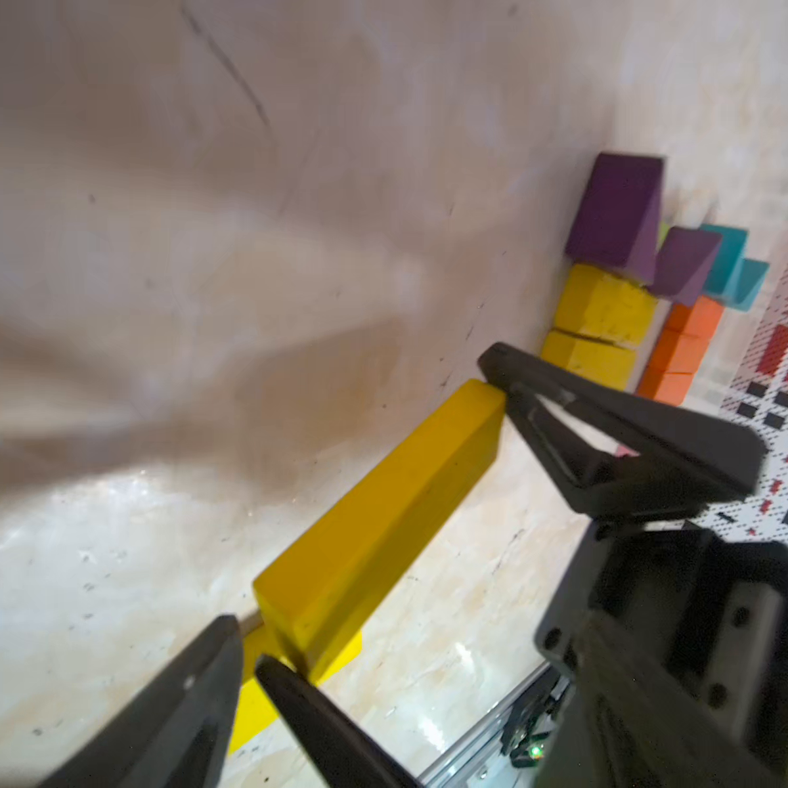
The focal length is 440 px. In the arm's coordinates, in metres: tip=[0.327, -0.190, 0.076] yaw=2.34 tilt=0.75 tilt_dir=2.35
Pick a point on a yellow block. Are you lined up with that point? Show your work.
Yellow block: at (330, 578)
Going straight down, the gripper lands at: (359, 588)
Error right in the image ≈ -0.007 m
Error up in the image ≈ 0.008 m
Image right, in the arm's axes = (cos(yaw), sin(yaw)) = (cos(2.34), sin(2.34)) = (-0.696, 0.718)
Image up, in the arm's axes = (-sin(yaw), cos(yaw)) = (-0.718, -0.696)
Move = error right * image right + error up * image up = -0.007 * (-0.696, 0.718) + 0.008 * (-0.718, -0.696) = (-0.001, -0.011) m
Goal = tip + move = (0.327, -0.190) + (-0.001, -0.011) = (0.326, -0.201) m
Length of the move = sqrt((-0.001)^2 + (-0.011)^2) = 0.011 m
Lined up (within 0.02 m)? 0.011 < 0.02, so yes
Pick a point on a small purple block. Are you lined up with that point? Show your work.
Small purple block: at (614, 228)
Going straight down, the gripper lands at: (359, 588)
Error right in the image ≈ 0.154 m
Error up in the image ≈ 0.061 m
Image right, in the arm's axes = (cos(yaw), sin(yaw)) = (cos(2.34), sin(2.34)) = (-0.696, 0.718)
Image up, in the arm's axes = (-sin(yaw), cos(yaw)) = (-0.718, -0.696)
Move = error right * image right + error up * image up = 0.154 * (-0.696, 0.718) + 0.061 * (-0.718, -0.696) = (-0.151, 0.068) m
Goal = tip + move = (0.327, -0.190) + (-0.151, 0.068) = (0.176, -0.122) m
Length of the move = sqrt((-0.151)^2 + 0.068^2) = 0.166 m
Lined up (within 0.02 m)? 0.166 >= 0.02, so no
